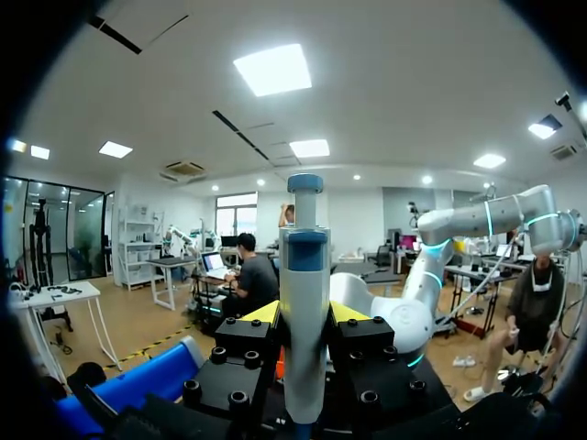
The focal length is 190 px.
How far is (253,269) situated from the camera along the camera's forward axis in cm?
172.5

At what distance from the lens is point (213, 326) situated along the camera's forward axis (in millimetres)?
1994

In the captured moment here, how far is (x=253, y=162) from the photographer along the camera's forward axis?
3667 millimetres

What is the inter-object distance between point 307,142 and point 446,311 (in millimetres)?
3429

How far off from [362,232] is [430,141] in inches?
125.96

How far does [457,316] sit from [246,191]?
5.835 meters

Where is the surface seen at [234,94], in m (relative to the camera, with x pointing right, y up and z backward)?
(-0.728, 1.426, -1.605)

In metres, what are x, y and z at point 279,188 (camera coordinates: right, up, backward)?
(-0.669, 1.153, -5.357)

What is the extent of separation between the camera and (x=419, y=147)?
8.873 feet

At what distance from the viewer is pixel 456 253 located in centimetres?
358.3

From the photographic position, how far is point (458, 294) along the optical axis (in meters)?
1.814

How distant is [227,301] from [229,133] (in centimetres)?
225.7

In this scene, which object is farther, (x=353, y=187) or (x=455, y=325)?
(x=353, y=187)

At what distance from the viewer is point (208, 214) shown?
6017 millimetres

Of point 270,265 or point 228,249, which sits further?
point 228,249

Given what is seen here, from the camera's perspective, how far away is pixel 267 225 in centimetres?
563.1

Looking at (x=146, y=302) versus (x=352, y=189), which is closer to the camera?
(x=146, y=302)

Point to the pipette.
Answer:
(304, 276)
